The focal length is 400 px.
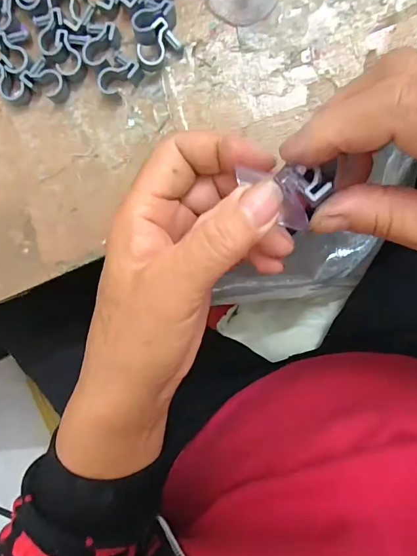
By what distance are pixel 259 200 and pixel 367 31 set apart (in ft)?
0.487

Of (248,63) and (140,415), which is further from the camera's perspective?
(248,63)

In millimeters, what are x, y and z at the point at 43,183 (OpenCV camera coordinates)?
(-100, -58, 242)

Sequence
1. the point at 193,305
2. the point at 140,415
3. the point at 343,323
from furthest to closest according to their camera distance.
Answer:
1. the point at 343,323
2. the point at 140,415
3. the point at 193,305

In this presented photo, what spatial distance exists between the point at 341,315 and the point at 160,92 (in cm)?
31.4

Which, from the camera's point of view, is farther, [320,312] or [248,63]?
[320,312]

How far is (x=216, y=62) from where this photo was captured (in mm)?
230

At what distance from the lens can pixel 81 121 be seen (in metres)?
0.239

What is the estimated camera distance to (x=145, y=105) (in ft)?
0.769

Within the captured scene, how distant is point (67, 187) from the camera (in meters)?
0.241

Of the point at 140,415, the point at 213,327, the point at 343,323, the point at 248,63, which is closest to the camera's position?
the point at 140,415

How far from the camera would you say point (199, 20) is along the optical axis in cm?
22.8

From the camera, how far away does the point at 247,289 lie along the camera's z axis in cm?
36.4

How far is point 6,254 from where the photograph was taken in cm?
24.8

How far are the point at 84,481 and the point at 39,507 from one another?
0.114 ft

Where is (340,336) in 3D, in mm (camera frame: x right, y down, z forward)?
(145, 64, 435)

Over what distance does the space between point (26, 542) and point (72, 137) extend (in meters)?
0.229

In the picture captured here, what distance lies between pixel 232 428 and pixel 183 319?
180mm

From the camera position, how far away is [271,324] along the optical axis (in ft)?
1.612

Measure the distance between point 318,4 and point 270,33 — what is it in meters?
0.030

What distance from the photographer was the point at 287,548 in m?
0.210

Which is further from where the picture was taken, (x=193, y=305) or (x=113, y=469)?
(x=113, y=469)

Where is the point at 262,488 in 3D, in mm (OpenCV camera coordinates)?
(34, 132, 247)
